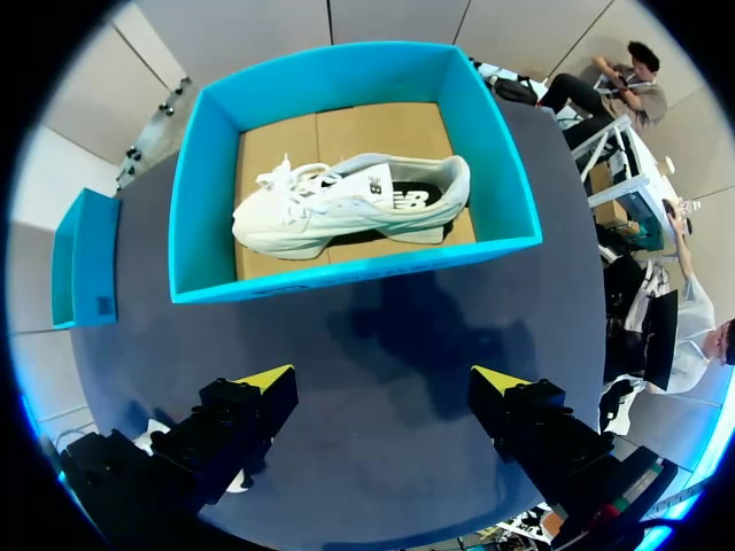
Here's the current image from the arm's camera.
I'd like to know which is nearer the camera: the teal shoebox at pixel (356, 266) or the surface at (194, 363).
teal shoebox at pixel (356, 266)
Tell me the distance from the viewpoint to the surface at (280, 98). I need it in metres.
0.265
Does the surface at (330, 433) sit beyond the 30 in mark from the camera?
No.
